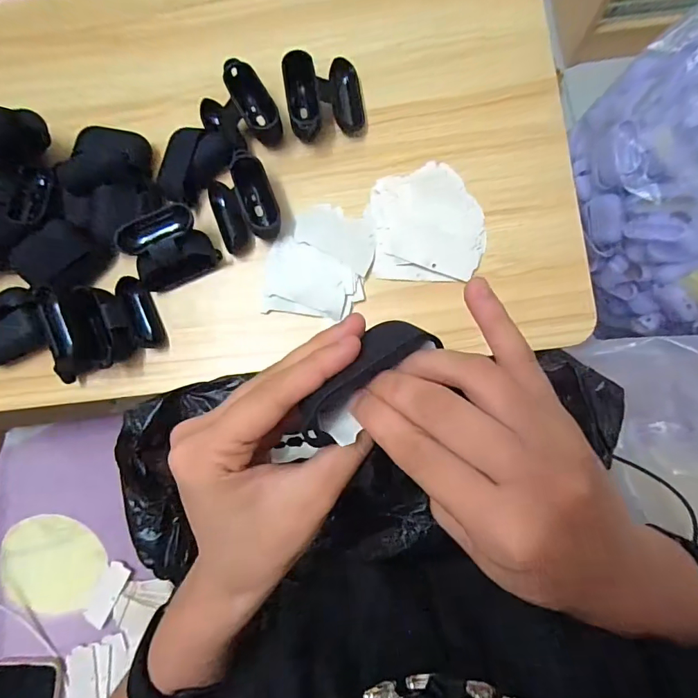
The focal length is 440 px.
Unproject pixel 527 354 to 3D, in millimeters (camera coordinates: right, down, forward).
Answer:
(69, 2, 170)

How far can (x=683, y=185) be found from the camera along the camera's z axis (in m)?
0.546

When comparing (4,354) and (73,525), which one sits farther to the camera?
(73,525)

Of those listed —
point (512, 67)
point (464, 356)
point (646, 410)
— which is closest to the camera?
point (464, 356)

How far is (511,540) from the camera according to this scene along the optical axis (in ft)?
0.456

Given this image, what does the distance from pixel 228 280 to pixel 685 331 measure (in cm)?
61.7

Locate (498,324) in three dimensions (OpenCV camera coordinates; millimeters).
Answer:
(59, -10, 173)

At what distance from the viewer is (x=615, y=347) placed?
47.0 centimetres

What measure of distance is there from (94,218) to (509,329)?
1.129ft

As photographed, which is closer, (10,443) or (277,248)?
(277,248)

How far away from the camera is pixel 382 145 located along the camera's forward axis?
1.278 ft

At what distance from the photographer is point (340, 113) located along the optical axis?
0.382m

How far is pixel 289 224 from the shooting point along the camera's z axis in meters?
0.378

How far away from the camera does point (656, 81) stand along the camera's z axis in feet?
1.832

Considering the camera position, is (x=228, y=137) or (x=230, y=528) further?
(x=228, y=137)

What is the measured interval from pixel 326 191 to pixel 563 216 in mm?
202

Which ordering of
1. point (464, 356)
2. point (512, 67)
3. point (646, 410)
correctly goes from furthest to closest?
point (646, 410) > point (512, 67) > point (464, 356)

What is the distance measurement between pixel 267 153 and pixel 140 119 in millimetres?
121

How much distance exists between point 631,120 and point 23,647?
0.937 metres

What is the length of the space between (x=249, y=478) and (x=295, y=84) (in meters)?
0.347

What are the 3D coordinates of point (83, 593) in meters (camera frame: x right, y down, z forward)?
(-0.304, 0.281, 0.504)

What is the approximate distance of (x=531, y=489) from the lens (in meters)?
0.139

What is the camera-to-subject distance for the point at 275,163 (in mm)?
387
